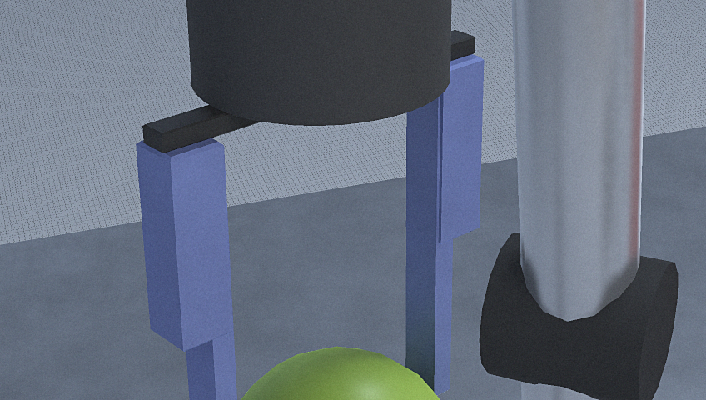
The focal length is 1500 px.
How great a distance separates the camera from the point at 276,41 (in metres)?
0.394

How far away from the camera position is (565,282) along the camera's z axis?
735 mm

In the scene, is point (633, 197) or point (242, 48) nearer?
point (242, 48)

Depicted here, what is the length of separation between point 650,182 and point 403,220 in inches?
8.82

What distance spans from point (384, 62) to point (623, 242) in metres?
0.355

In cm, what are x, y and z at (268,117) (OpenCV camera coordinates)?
(-2.3, -2.2, 40.5)

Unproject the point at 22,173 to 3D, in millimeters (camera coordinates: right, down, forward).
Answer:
(-604, -48, 2728)

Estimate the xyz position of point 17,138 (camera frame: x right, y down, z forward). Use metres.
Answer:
(-0.640, -0.117, 2.855)

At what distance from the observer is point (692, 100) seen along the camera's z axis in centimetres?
289.9

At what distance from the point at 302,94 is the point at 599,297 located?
0.375 meters

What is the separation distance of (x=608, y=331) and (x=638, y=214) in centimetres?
6.0

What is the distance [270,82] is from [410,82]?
39 mm

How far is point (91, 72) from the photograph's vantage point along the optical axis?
3112mm

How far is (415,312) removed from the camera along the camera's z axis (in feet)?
1.652

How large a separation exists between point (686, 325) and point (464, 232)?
664 mm

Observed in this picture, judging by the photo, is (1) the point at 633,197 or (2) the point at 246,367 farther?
(2) the point at 246,367

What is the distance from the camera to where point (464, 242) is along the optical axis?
1229mm

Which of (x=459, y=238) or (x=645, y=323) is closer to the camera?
(x=645, y=323)

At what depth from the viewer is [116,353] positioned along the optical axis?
110.7cm

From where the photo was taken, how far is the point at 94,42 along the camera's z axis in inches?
128.19

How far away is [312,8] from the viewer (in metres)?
0.389

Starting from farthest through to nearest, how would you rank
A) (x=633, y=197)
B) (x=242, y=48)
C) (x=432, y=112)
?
(x=633, y=197), (x=432, y=112), (x=242, y=48)

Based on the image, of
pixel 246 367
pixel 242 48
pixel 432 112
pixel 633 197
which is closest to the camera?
pixel 242 48
